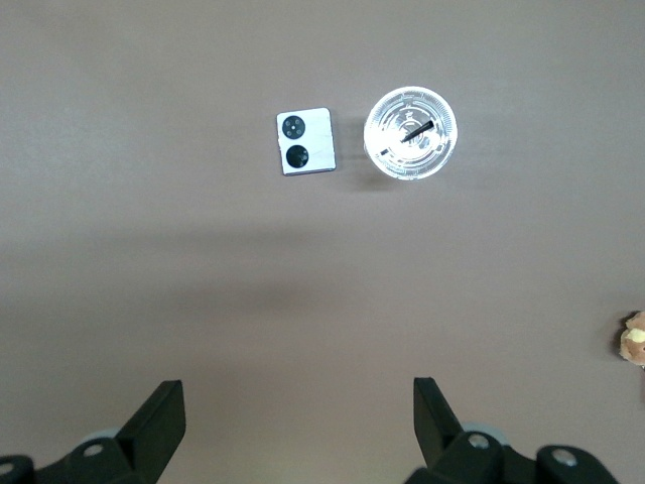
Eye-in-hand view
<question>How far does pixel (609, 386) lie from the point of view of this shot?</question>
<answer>23.2 inches</answer>
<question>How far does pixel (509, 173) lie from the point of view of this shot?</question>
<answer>21.4 inches</answer>
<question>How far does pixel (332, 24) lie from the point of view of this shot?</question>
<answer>20.5 inches</answer>
